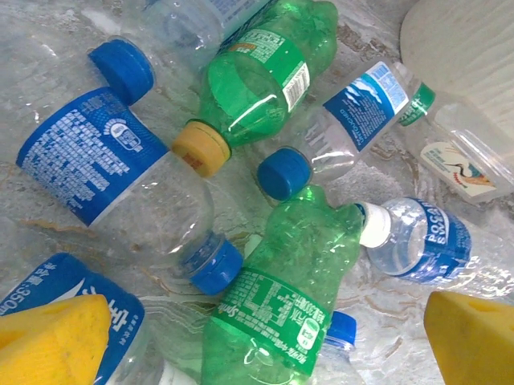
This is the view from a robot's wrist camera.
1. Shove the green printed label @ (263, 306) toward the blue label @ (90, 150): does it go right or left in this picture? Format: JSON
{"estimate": "left"}
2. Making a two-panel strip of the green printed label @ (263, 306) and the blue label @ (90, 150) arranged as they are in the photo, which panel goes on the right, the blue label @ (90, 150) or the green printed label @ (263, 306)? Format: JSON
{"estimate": "the green printed label"}
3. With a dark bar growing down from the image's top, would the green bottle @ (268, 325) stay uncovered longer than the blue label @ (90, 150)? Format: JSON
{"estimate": "yes"}
